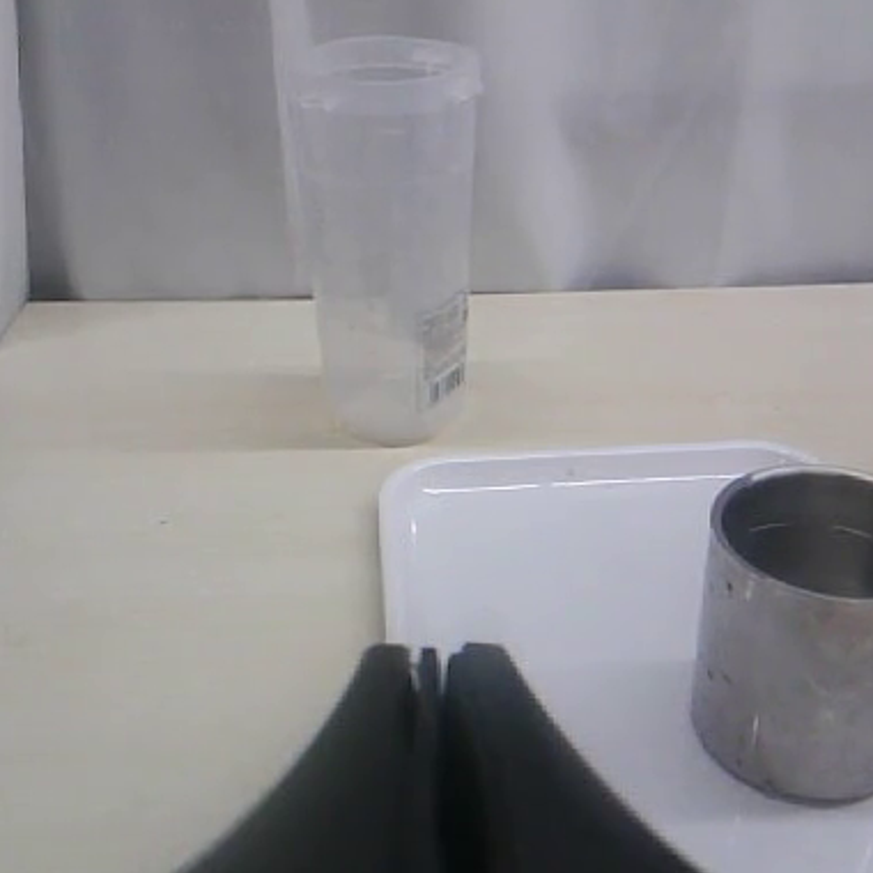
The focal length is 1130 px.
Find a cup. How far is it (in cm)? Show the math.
Location: (830, 568)
Endpoints: (771, 793), (851, 472)
Apparent span = sqrt((851 - 771)**2 + (793 - 472)**2) = 331 px
Real span ~ 10.3 cm
Depth = focal length * real span / apparent span = 1130 * 10.3 / 331 = 35.2 cm
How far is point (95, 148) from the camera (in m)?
0.63
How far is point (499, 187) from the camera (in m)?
0.65
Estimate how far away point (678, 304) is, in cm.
67.0
